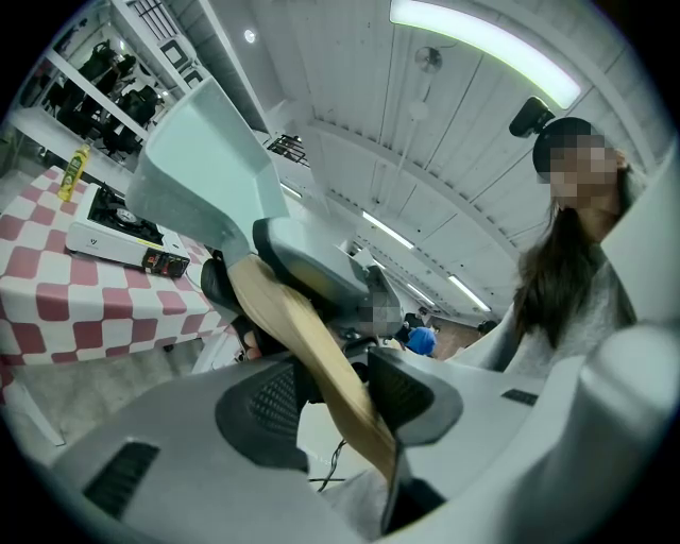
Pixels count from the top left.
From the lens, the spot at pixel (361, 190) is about 327 centimetres away.
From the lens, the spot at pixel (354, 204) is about 403 centimetres away.
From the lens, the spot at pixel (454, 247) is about 271 centimetres away.
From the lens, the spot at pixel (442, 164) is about 155 centimetres away.
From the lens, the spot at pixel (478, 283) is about 299 centimetres away.
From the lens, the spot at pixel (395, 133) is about 158 centimetres away.
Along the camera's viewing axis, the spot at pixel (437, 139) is 131 centimetres out.
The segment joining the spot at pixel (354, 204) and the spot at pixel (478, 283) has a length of 361 centimetres.
